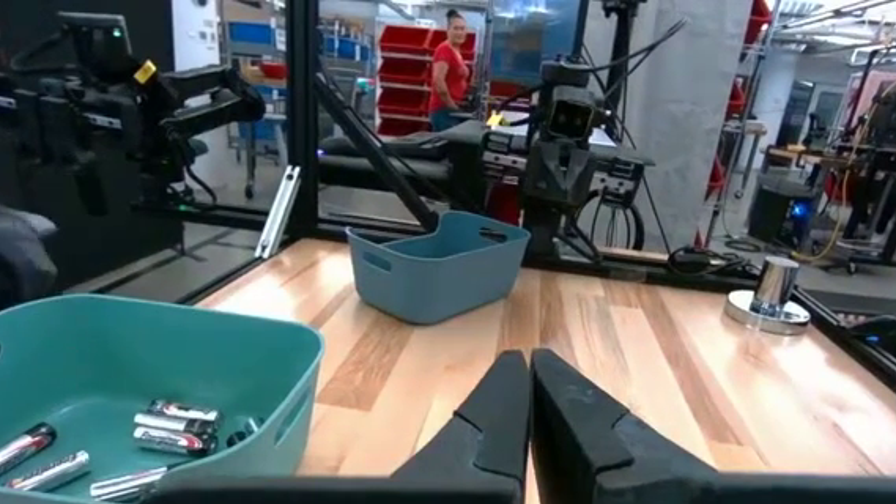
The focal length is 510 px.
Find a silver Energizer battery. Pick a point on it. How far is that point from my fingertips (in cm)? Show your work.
Where the fingertips would meet: at (523, 372), depth ≈ 10.9 cm
Silver Energizer battery: at (159, 440), depth ≈ 32.4 cm
Forward = object depth − fingertip depth = 32.4 − 10.9 = 21.5 cm
Right of the fingertips ≈ -21.3 cm
Down from the fingertips ≈ 8.1 cm
Distance = √(forward² + right² + down²) = √(21.5² + (-21.3)² + 8.1²) = 31.3 cm
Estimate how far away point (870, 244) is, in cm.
419.1
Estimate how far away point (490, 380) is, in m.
0.087
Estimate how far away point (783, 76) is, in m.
4.528
